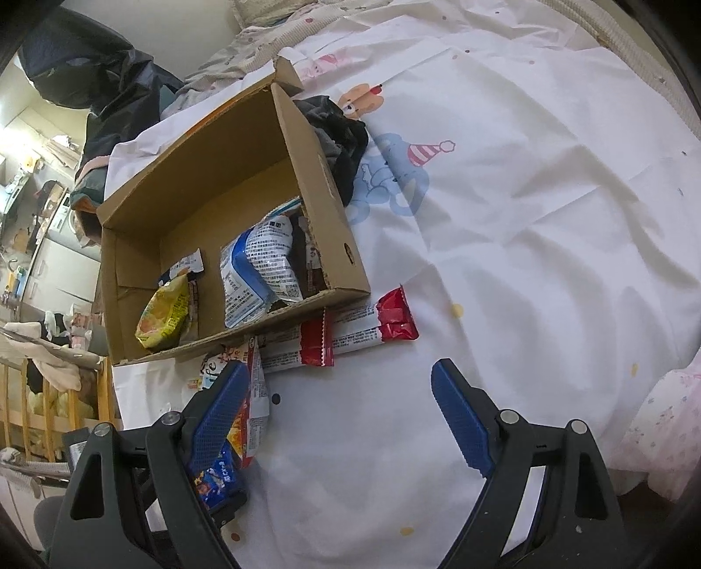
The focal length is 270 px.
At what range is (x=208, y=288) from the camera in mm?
290

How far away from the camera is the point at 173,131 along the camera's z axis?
0.520 meters

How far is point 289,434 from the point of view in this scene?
0.684 feet

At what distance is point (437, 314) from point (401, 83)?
0.321m

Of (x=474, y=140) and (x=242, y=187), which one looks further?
(x=242, y=187)

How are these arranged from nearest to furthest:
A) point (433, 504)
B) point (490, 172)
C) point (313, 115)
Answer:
point (433, 504), point (490, 172), point (313, 115)

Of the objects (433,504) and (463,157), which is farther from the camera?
(463,157)

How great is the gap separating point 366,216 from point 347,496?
9.88 inches

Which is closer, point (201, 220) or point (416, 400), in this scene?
point (416, 400)

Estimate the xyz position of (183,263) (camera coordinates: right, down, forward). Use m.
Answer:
(-0.190, -0.034, 0.289)

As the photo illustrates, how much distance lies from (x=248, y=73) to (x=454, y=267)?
2.785 feet

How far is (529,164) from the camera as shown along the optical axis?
0.177 metres

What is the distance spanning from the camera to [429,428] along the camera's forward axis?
0.542 ft

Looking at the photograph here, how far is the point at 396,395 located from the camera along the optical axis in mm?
185

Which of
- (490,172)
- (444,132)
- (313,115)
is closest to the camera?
(490,172)

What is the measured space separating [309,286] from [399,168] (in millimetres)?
152

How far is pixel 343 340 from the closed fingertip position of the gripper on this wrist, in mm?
73

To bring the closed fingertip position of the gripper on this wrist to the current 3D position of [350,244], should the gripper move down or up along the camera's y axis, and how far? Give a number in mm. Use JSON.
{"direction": "up", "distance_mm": 75}

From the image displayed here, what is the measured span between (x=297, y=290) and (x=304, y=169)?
0.090 metres

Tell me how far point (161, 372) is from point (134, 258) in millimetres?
159

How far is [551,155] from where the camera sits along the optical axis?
160 mm

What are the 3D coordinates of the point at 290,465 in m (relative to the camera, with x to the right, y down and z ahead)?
(-0.042, 0.152, 0.196)

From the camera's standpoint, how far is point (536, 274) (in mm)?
162

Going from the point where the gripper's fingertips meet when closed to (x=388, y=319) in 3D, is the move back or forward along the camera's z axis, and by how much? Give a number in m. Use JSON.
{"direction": "forward", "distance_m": 0.065}

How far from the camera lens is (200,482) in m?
0.163

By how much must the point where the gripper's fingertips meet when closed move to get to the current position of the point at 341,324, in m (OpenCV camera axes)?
(0.001, -0.011, 0.078)

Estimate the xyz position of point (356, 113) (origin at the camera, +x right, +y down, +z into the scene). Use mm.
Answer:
(23, -247, 314)
